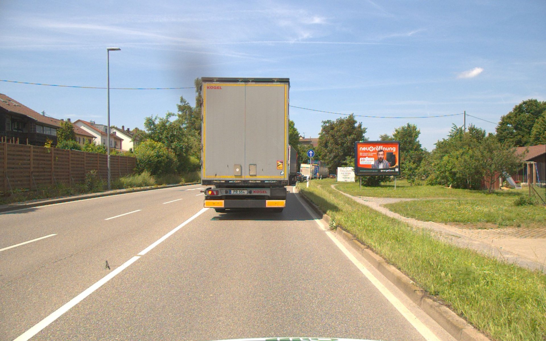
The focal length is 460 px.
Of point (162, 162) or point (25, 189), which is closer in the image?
point (25, 189)

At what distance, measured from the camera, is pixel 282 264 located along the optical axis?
736 centimetres

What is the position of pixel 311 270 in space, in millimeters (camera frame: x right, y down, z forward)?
(517, 1467, 6897)

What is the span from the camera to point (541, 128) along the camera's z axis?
66661 mm

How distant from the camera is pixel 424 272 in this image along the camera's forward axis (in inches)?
235

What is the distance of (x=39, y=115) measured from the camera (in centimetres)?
5815

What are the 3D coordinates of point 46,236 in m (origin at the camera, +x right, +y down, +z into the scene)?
(-5.08, 1.43, 10.09)

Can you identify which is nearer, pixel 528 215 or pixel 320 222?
pixel 320 222

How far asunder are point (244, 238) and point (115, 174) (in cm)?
2217

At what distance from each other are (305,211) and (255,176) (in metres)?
3.64

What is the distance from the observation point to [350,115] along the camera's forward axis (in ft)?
210

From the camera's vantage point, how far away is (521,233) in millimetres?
14111

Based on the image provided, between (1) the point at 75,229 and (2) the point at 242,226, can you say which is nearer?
(1) the point at 75,229

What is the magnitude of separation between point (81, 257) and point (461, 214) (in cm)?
1485

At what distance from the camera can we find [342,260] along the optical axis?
770 cm

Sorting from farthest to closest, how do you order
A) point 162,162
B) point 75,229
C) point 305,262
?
point 162,162
point 75,229
point 305,262

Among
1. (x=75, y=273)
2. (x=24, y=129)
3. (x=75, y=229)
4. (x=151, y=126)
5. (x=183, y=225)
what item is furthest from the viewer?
(x=24, y=129)

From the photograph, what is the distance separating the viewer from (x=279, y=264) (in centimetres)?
744

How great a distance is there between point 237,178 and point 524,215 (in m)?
11.7

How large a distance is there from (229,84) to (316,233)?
498 centimetres

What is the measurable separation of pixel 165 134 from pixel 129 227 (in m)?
31.9

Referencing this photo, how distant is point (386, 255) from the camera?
714 cm

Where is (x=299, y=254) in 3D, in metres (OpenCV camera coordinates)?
(0.40, 1.50, 8.34)
